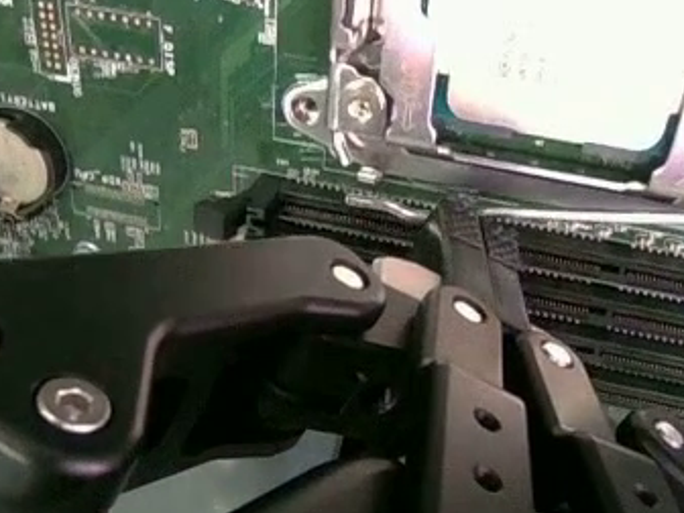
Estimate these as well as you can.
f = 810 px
<question>Depth comparison between the surface at (397, 446) and the surface at (41, 141): which is farther?</question>
<answer>The surface at (41, 141).</answer>
<question>Depth comparison between the surface at (145, 340) and the surface at (530, 127): which is farther?</question>
<answer>The surface at (530, 127).</answer>
<question>Determine whether the surface at (542, 283) is positioned at a distance of less than 7 centimetres from the camera. True or false?</question>
<answer>False.</answer>
<question>how about the surface at (139, 172), is it farther than 30 centimetres from the camera
True or false?</question>
<answer>False.</answer>
<question>Find the distance between the surface at (359, 188) and the camera.</question>
<answer>16.7 centimetres.</answer>
